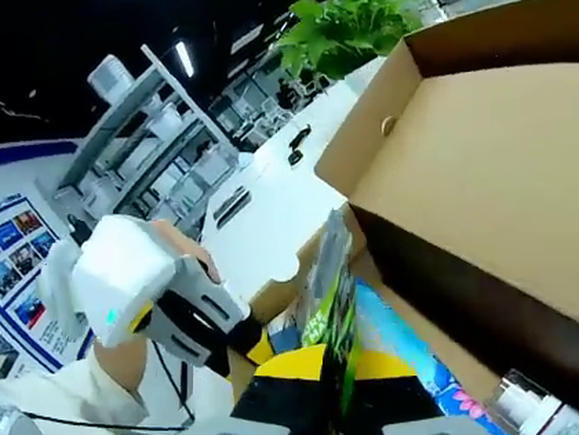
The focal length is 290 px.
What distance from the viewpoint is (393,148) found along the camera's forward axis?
8.43 inches

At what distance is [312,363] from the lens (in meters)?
0.089

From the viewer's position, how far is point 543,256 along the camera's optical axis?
80mm

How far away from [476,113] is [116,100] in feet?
8.444

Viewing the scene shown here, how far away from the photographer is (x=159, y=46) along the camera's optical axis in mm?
3103

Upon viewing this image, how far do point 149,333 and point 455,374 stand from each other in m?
0.228

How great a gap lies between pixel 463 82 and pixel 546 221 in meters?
0.138

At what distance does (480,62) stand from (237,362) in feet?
0.965

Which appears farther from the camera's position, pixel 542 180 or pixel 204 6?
pixel 204 6

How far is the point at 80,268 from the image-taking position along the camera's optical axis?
0.147 meters

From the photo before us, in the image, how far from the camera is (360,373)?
8.3 centimetres

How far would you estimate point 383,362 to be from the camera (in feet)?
0.287

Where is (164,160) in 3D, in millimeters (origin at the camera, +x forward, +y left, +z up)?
(2567, 1206, 531)

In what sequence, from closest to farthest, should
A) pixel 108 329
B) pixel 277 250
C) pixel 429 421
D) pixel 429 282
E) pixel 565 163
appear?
pixel 429 421 → pixel 565 163 → pixel 108 329 → pixel 429 282 → pixel 277 250

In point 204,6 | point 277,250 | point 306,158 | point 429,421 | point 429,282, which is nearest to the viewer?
point 429,421

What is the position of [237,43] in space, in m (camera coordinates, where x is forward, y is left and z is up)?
(4.653, 1.052, 3.205)

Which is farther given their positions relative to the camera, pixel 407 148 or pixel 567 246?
pixel 407 148

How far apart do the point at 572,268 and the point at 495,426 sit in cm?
7.7

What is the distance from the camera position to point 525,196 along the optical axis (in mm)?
98

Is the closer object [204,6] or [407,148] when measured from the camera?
[407,148]

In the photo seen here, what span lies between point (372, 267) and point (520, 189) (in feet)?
0.541

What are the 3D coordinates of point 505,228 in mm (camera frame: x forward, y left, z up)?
(103, -95, -5)

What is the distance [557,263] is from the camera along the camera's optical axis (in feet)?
0.240
